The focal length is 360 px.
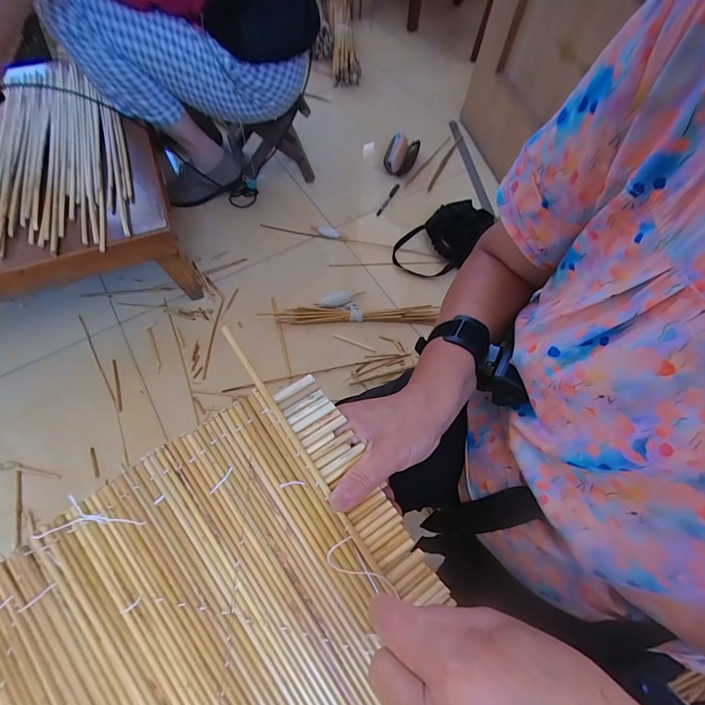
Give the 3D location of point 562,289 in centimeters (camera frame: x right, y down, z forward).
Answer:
(16.7, -5.0, 28.6)

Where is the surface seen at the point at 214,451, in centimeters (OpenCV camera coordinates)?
(-9.4, 6.7, 24.5)

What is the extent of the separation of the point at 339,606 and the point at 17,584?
19.6 centimetres

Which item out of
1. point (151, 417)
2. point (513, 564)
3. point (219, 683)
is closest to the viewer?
point (219, 683)

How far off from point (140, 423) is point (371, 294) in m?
0.604

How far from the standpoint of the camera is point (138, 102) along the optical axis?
78.3cm

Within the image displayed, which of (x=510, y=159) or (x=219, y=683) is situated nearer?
(x=219, y=683)

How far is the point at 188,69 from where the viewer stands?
28.68 inches

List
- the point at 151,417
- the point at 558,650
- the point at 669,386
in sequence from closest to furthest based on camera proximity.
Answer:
the point at 558,650 < the point at 669,386 < the point at 151,417

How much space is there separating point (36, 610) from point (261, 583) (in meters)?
0.131

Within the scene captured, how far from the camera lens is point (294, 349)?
83.1 cm

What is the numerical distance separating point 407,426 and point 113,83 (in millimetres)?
932

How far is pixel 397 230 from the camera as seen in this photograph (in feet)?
3.481

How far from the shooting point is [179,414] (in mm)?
778

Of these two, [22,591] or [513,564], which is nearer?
[22,591]

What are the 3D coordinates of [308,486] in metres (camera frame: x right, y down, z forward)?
(-0.030, 0.093, 0.250)

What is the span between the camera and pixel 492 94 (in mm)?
1055

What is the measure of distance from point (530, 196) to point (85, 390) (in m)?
0.927

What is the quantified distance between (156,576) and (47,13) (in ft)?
3.037

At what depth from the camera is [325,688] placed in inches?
8.99

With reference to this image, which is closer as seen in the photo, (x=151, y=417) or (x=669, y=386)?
(x=669, y=386)

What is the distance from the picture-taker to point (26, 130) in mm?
737

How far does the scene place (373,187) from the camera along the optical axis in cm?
113.8
